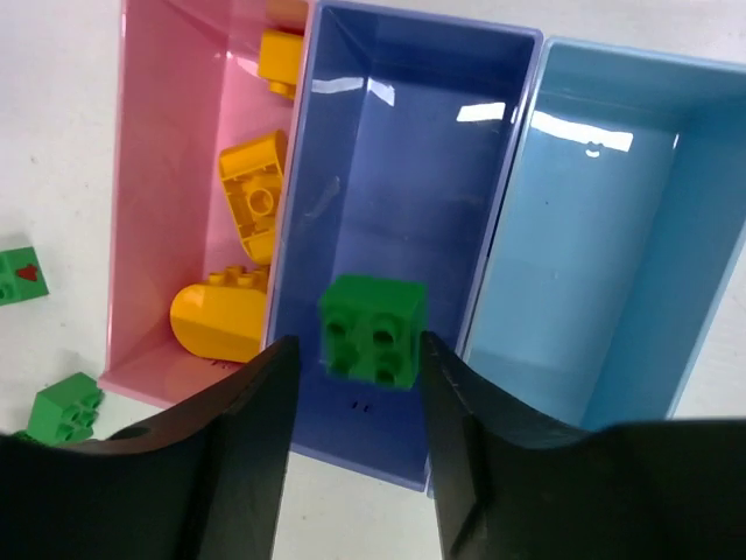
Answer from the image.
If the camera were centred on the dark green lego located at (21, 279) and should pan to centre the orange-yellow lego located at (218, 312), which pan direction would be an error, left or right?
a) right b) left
b)
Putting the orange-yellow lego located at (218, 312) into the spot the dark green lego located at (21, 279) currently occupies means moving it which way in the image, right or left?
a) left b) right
a)
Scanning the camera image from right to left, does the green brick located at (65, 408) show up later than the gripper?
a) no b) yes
b)
